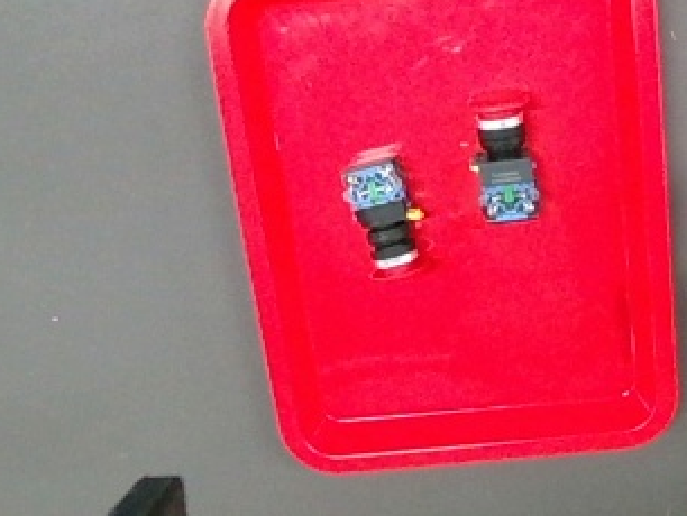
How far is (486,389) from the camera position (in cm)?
59.8

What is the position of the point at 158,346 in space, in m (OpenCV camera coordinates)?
(-0.123, 0.059, 0.630)

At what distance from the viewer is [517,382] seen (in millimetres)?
592

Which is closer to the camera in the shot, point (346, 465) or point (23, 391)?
point (346, 465)

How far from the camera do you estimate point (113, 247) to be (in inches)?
24.13

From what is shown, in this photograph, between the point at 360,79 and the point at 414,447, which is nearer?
the point at 360,79

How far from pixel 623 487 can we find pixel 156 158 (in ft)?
1.281

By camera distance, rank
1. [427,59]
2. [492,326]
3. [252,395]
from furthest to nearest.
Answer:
[252,395] > [492,326] > [427,59]

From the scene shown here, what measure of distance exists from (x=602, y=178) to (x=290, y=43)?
0.214m

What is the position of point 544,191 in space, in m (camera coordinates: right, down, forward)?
(0.129, -0.042, 0.547)

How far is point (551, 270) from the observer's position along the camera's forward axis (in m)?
0.563

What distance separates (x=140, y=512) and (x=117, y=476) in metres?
0.549

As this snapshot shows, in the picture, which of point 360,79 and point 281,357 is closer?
point 360,79

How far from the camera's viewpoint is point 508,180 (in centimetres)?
52.1

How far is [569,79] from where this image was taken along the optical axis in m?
0.521

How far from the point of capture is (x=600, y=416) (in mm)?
578

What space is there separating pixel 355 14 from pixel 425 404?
267mm

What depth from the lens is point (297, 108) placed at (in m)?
0.560

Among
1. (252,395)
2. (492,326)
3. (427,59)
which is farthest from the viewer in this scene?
(252,395)

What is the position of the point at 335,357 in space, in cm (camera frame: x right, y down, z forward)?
(-0.3, 6.7, 60.9)

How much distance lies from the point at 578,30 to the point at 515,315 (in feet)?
0.630

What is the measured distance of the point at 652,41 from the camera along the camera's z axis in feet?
1.581

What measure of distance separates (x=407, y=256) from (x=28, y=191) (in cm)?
25.4
